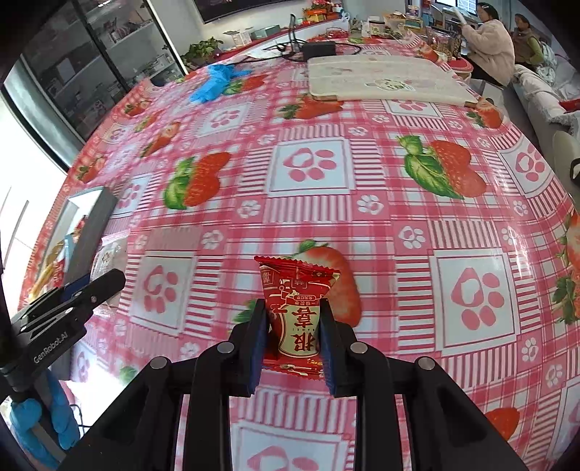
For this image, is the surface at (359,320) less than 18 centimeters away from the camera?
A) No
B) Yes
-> B
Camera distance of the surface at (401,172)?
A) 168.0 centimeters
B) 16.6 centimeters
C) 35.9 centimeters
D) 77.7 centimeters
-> B
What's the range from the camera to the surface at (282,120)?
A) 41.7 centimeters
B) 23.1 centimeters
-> B
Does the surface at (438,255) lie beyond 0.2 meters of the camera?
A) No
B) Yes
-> A
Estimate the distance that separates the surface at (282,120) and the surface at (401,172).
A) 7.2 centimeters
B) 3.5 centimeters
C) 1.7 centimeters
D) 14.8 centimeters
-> D
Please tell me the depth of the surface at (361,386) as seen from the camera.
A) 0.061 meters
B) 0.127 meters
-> A
